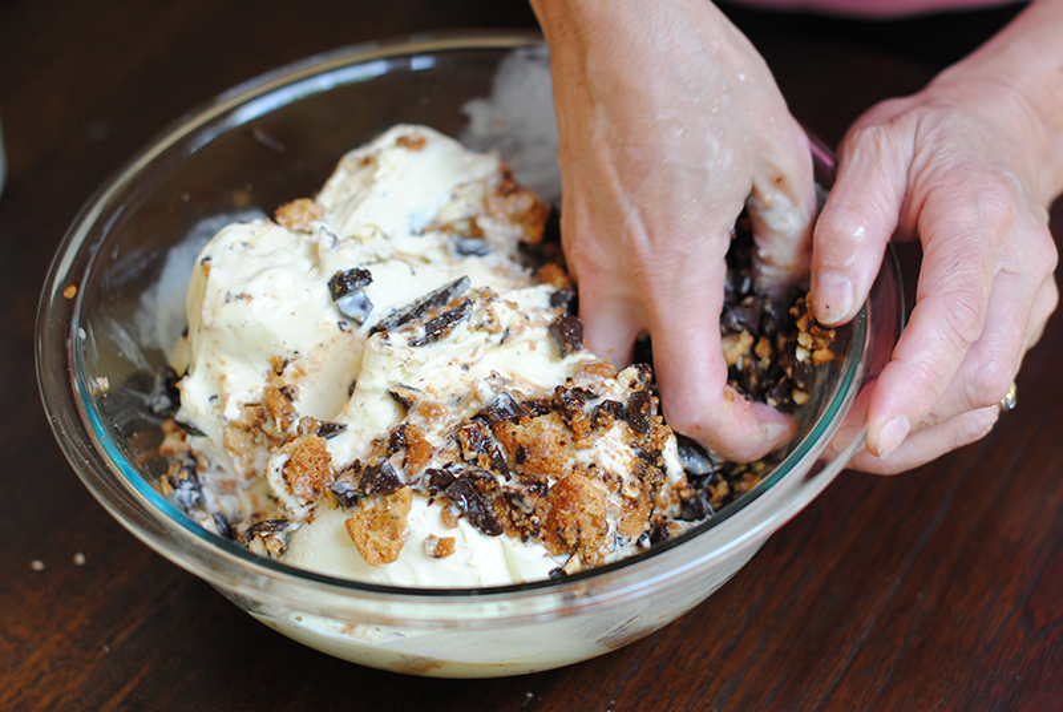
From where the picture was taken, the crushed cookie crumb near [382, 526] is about 28.6 centimeters away.
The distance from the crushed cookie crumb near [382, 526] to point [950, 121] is 21.7 centimeters.
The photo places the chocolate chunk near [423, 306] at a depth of 32.5 centimeters.
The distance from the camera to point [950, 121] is 34.3 centimeters.
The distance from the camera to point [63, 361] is 32.5 centimeters.
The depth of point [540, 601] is 26.0 centimeters.
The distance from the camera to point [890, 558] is 34.1 centimeters.
